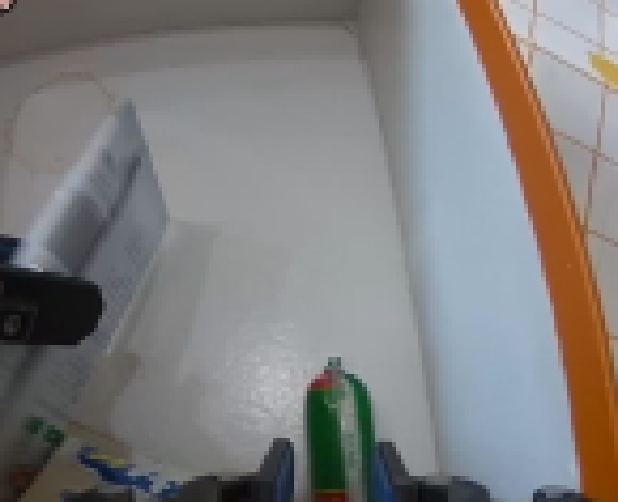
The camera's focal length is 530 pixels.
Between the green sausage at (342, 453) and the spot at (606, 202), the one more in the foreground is the green sausage at (342, 453).
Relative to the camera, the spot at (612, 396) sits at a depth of 93 mm.
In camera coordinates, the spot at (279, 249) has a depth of 213 mm.
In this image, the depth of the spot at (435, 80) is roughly 165 mm.
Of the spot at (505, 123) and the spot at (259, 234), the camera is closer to the spot at (505, 123).
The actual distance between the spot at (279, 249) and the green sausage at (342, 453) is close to 93 mm.
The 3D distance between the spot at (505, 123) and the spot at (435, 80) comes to 48 mm.
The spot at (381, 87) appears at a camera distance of 226 mm.
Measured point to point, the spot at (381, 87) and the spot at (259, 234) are 84 mm apart.
